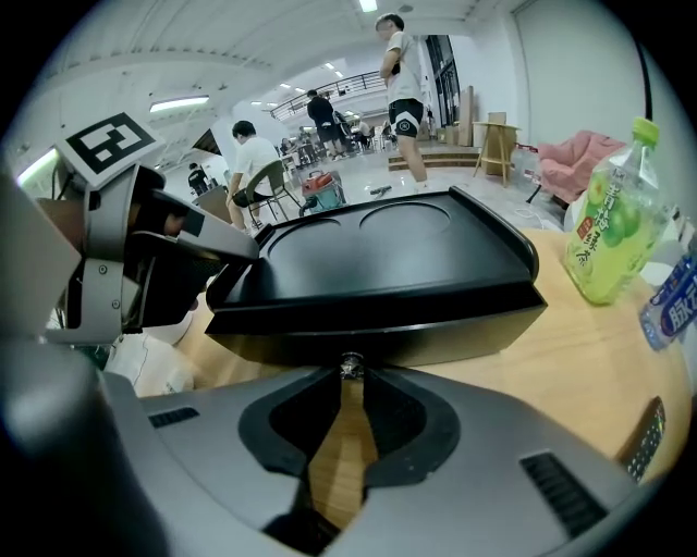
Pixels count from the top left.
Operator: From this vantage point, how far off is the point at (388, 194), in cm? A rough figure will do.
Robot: 169 cm, roughly.
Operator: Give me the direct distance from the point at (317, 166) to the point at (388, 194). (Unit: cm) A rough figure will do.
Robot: Estimated: 268 cm.
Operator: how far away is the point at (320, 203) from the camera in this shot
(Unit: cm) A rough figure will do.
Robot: About 127 cm from the camera.
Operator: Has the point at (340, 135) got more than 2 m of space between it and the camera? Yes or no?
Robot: yes
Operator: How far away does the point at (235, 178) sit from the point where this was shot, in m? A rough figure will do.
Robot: The point at (235, 178) sits about 1.27 m away.
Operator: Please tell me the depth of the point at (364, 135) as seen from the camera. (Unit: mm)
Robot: It's roughly 5118 mm from the lens.
